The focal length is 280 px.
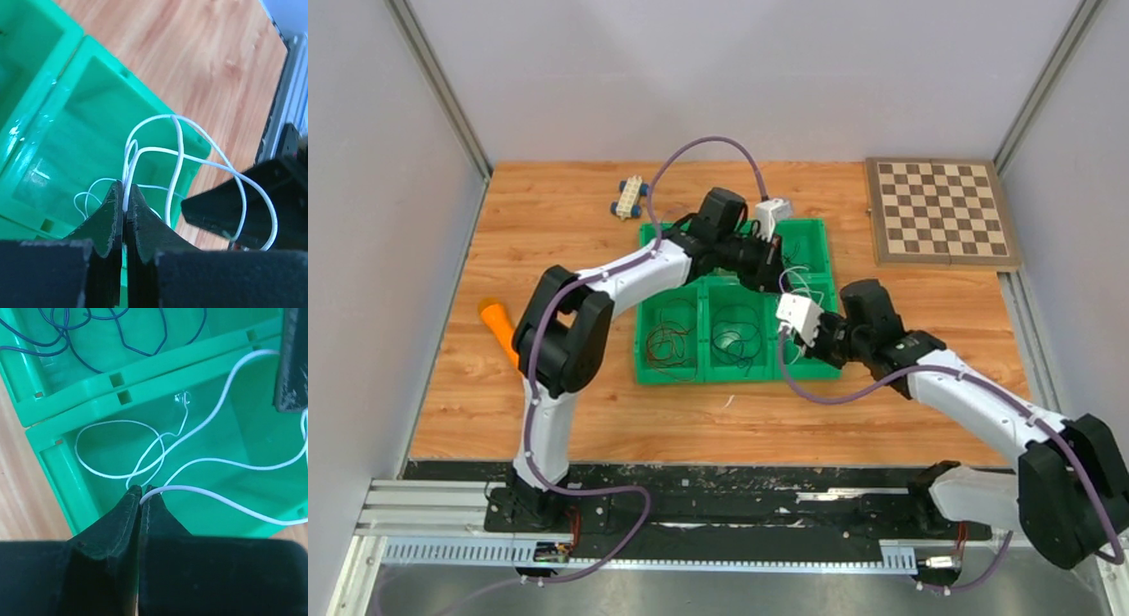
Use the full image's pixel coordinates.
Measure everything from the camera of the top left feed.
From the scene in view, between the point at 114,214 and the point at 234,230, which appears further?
the point at 234,230

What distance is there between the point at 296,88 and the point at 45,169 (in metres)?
0.517

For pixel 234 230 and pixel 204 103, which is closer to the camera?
pixel 234 230

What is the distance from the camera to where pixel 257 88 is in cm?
46.6

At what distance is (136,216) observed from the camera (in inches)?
3.80

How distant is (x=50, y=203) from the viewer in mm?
226

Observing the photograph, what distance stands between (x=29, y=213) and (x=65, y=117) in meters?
0.116

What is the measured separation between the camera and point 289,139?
509 millimetres

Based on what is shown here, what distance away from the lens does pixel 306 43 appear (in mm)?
602

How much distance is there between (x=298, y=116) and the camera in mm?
561

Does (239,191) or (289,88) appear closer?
(239,191)

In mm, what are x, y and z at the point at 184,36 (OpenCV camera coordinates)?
(37, -147, 352)

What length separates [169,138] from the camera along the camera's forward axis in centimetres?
24.9

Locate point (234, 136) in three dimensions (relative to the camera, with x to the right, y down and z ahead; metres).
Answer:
(0.116, -0.025, 0.417)

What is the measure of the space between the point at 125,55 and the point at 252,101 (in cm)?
25.0

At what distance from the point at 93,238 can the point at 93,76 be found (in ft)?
0.463

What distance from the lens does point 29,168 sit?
216 millimetres

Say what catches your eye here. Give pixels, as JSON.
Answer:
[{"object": "white cable", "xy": [178, 154]}]
